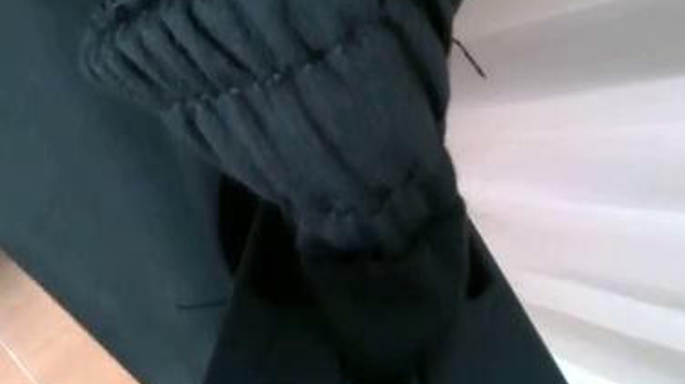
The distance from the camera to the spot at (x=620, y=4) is 63.7 centimeters.
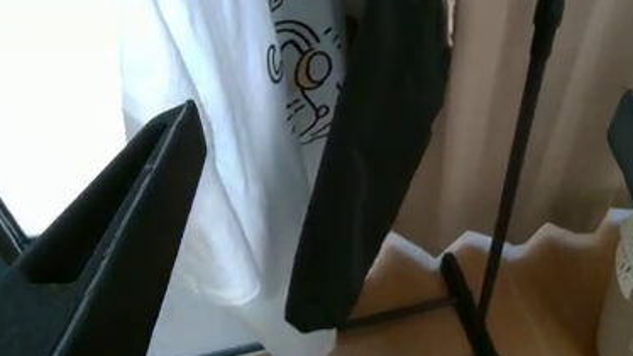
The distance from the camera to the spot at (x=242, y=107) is 51.6 centimeters.
